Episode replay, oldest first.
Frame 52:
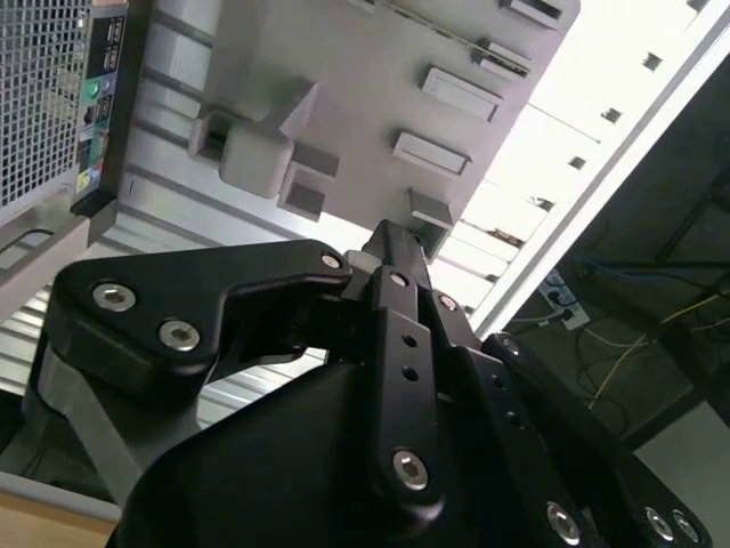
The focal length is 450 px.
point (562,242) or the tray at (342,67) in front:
The tray at (342,67).
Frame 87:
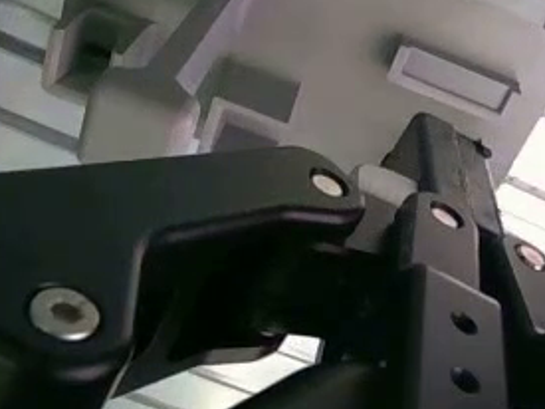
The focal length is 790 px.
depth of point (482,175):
15.4 cm.
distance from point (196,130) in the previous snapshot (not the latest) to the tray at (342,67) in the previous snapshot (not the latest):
10.9 cm.
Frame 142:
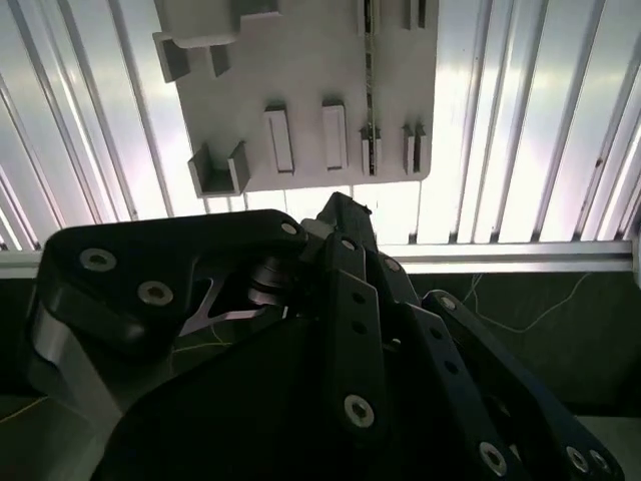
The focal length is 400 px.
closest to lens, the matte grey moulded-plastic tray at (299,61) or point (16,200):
The matte grey moulded-plastic tray at (299,61).
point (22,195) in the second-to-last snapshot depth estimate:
9.0 cm.
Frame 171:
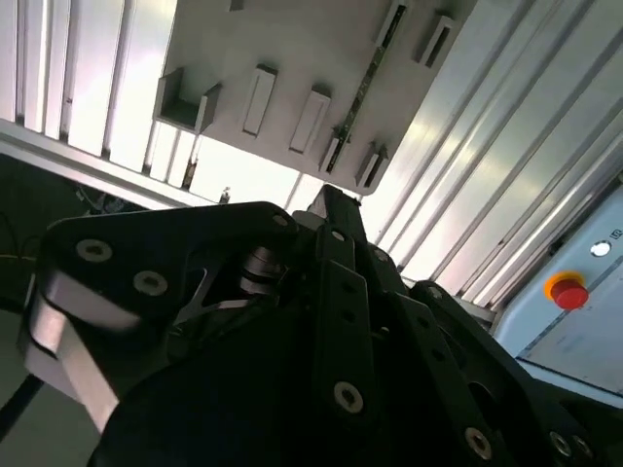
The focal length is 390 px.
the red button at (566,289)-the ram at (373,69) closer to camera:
The ram.
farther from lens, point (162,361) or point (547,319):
Point (547,319).
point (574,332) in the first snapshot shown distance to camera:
146.0 cm.
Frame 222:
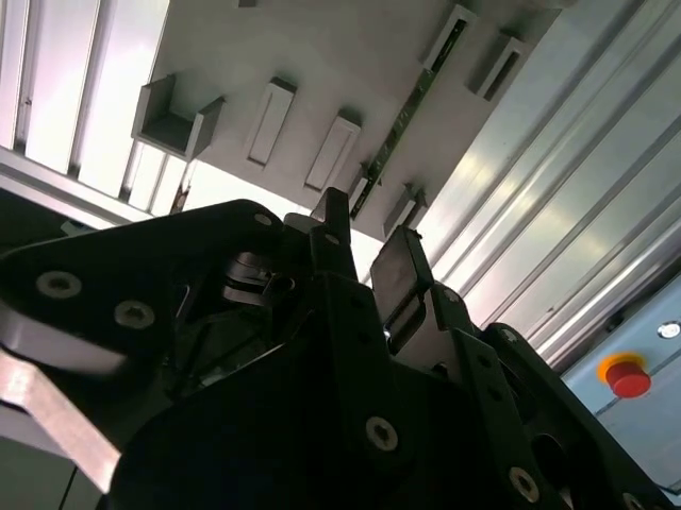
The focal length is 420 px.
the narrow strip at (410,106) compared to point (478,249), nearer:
The narrow strip at (410,106).
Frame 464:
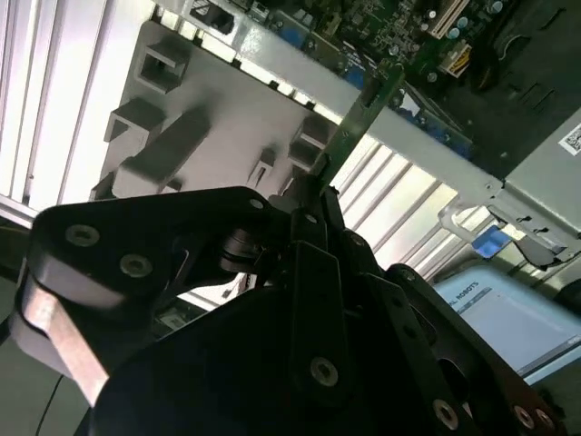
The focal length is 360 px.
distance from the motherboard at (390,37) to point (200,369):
30.6 cm.
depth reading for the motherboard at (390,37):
29.5 cm.
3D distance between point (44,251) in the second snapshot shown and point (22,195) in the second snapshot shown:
0.9 cm.
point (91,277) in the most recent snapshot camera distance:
6.7 cm.
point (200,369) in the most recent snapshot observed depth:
6.3 cm.
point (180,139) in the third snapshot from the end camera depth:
35.7 cm.
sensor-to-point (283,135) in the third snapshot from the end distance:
33.9 cm.
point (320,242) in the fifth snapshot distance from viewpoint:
11.7 cm.
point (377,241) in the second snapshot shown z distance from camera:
11.8 cm.
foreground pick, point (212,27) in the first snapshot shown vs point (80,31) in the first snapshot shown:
Point (80,31) in the first snapshot shown.
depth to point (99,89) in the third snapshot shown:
33.4 cm.
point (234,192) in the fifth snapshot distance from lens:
32.1 cm.
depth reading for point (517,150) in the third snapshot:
34.4 cm.
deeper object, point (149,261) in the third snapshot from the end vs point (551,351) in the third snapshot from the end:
Point (551,351) in the third snapshot from the end.
